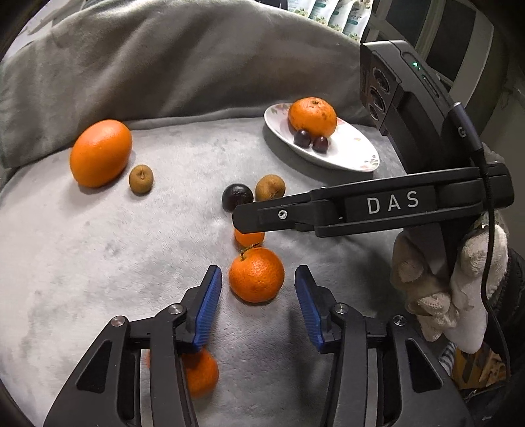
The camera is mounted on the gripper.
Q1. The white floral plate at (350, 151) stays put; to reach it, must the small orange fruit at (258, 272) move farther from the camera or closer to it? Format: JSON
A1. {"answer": "farther"}

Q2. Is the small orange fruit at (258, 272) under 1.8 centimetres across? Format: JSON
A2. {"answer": false}

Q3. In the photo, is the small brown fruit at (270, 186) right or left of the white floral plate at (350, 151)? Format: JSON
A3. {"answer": "left"}

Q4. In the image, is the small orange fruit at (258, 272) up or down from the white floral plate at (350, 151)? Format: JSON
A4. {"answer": "down"}

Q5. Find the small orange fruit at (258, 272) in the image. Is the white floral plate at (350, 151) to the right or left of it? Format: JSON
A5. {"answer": "right"}

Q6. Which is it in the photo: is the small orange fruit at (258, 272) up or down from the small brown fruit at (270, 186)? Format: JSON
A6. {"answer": "down"}

